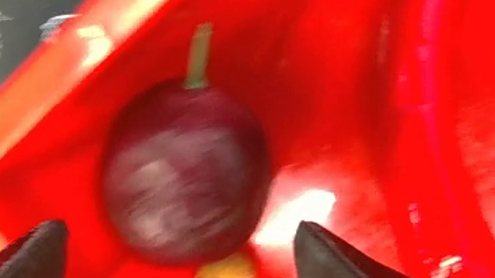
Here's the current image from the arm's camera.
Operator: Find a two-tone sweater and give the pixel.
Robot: no two-tone sweater visible
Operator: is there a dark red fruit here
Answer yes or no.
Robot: yes
